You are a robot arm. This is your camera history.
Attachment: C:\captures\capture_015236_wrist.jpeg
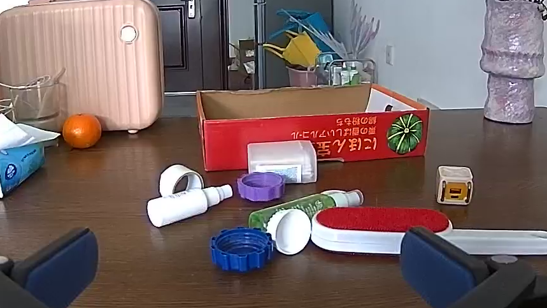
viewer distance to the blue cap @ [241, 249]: 0.406 m
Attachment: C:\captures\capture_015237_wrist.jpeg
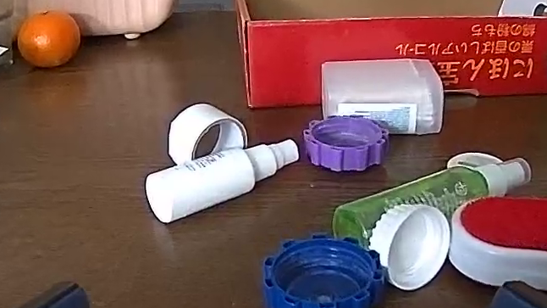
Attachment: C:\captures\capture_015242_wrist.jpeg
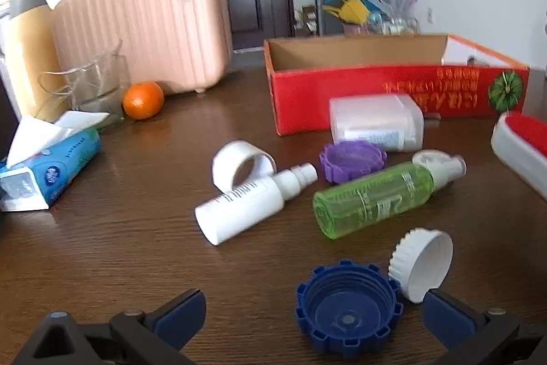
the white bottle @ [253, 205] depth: 0.232 m
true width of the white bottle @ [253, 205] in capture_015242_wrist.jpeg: 0.028 m
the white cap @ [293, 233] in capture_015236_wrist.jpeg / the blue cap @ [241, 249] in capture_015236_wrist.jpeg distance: 0.049 m
